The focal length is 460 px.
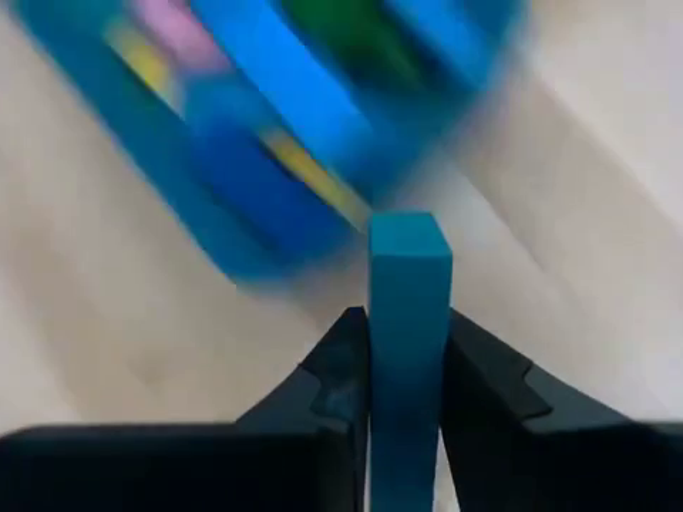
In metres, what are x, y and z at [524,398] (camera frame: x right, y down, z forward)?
(0.026, 0.020, 0.064)

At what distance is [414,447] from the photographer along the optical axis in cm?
9.0

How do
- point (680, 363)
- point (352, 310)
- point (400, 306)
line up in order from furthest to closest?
point (680, 363) → point (352, 310) → point (400, 306)

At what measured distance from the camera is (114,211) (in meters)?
0.23

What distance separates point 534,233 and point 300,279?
3.83 inches

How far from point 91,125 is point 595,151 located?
22.9 centimetres

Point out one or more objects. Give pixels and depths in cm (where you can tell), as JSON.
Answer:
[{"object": "teal bar block", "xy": [409, 354], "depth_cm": 8.4}, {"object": "teal tray", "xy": [279, 115]}]

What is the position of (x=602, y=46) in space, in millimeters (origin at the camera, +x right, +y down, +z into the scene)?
(97, -78, 170)

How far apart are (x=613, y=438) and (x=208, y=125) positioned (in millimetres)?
167

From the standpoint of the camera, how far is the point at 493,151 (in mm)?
180

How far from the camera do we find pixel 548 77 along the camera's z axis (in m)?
0.17

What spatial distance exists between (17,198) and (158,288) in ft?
0.32

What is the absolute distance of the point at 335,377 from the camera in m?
0.07

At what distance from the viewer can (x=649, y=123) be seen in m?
0.17

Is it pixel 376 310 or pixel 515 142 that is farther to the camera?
pixel 515 142

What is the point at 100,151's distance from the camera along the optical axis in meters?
0.23

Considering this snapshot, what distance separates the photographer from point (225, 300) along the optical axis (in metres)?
0.21
